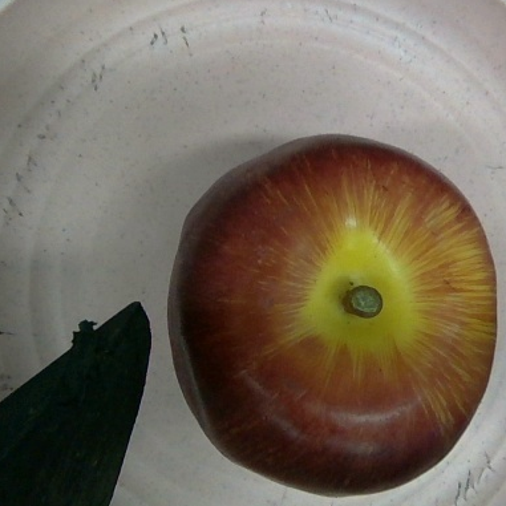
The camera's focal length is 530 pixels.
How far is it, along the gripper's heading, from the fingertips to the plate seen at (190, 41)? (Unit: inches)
3.8 in

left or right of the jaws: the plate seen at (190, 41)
Left

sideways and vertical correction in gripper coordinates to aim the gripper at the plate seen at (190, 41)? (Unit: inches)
2.0 in left / 1.3 in up

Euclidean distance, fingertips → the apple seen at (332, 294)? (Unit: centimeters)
0.9 cm

